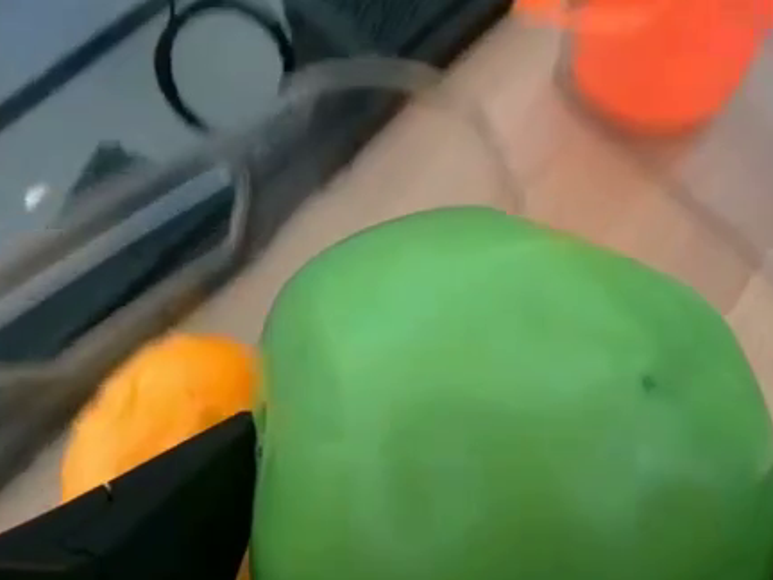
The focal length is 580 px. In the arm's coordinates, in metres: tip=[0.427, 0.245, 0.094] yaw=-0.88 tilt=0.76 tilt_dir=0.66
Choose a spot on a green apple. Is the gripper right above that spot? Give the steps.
Green apple: pixel (514, 430)
Where the gripper would land: (464, 429)
Error right in the image ≈ 0.001 m
Error up in the image ≈ -0.011 m
Image right, in the arm's axes = (cos(yaw), sin(yaw)) = (cos(-0.88), sin(-0.88)) = (0.637, -0.771)
Image up, in the arm's axes = (-sin(yaw), cos(yaw)) = (0.771, 0.637)
Move = error right × image right + error up × image up = 0.001 × (0.637, -0.771) + (-0.011) × (0.771, 0.637) = (-0.008, -0.008) m
New position = tip + move = (0.427, 0.245) + (-0.008, -0.008) = (0.419, 0.237) m
Distance to move = √((-0.008)² + (-0.008)²) = 0.011 m
Lined up (within 0.02 m)? 0.011 < 0.02, so yes
